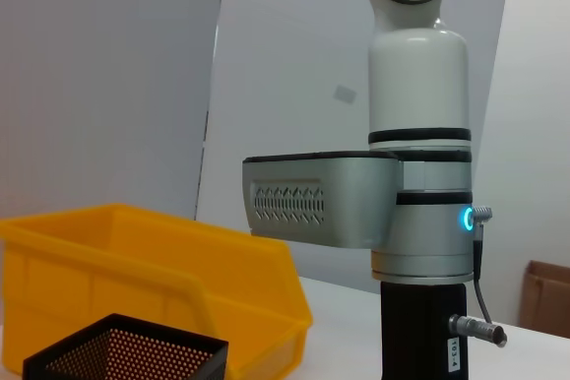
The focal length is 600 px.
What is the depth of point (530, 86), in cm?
233.5
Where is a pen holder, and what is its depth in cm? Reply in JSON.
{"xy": [120, 366], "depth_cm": 33.7}
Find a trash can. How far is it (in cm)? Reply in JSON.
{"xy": [148, 272], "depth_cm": 40.4}
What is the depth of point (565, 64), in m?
2.303
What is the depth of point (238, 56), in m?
0.882
